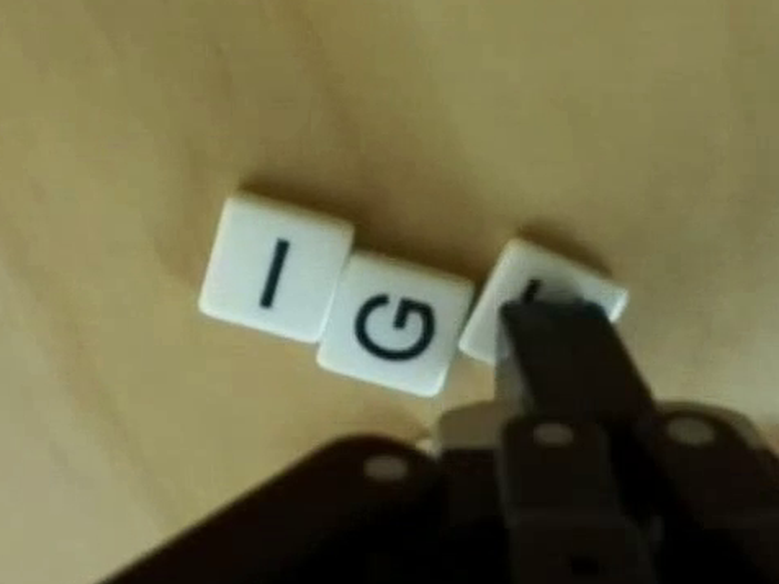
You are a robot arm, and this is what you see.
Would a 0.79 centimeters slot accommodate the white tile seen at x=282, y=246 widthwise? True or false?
false
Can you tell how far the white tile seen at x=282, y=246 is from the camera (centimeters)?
16.9 centimeters
